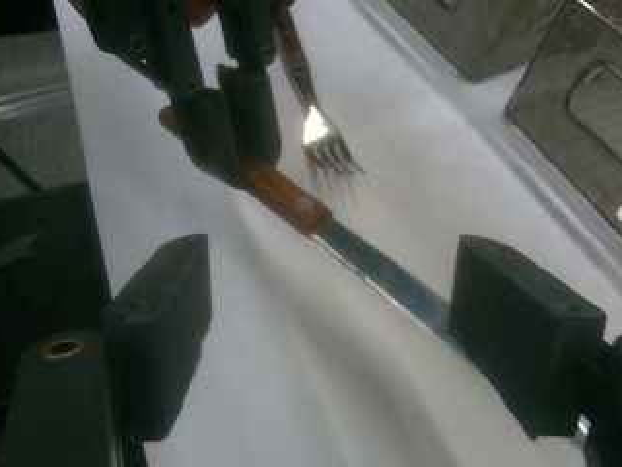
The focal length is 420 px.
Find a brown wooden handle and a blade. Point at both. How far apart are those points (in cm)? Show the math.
Brown wooden handle: pixel (271, 189), depth: about 16.6 cm
Blade: pixel (391, 281), depth: about 14.7 cm
Difference across the image: about 5.5 cm
Depth difference = 16.6 - 14.7 = 1.9 cm
Straight-line distance = sqrt(difference across the image^2 + depth difference^2) = sqrt(5.5^2 + 1.9^2) = 5.8 cm
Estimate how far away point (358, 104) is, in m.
0.270
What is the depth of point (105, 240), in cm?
21.0
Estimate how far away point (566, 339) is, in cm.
6.7
